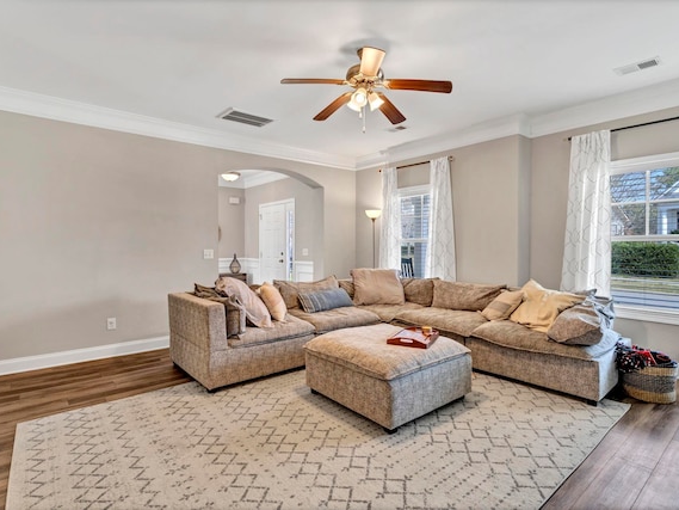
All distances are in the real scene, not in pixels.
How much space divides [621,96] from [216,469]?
4871mm

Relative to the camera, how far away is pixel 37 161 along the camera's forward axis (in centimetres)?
385

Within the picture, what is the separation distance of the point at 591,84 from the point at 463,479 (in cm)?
366

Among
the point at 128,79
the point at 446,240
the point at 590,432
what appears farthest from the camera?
the point at 446,240

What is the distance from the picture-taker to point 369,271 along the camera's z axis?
17.5 feet

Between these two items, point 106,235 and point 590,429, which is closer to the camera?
point 590,429

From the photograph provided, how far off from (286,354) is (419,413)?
1500mm

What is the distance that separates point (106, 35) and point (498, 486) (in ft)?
12.6

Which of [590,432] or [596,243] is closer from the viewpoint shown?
[590,432]

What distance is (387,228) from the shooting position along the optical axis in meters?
6.05

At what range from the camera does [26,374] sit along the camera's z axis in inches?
146

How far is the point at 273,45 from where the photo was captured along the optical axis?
2.85m

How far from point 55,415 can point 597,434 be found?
3879 millimetres

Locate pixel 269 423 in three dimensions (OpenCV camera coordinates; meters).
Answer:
(-0.50, 1.20, 2.66)

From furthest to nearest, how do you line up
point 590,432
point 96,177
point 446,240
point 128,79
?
point 446,240, point 96,177, point 128,79, point 590,432

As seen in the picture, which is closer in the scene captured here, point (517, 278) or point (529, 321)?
point (529, 321)

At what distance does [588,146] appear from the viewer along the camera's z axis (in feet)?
13.4

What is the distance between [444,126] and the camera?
4803 mm

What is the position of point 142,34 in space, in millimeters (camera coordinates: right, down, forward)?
(-1417, -1589, 2693)

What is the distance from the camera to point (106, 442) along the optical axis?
2.40m

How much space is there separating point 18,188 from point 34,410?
223 cm

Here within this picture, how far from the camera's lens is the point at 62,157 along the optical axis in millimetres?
3982

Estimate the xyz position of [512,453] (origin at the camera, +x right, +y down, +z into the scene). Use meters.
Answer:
(1.06, 1.21, 2.29)
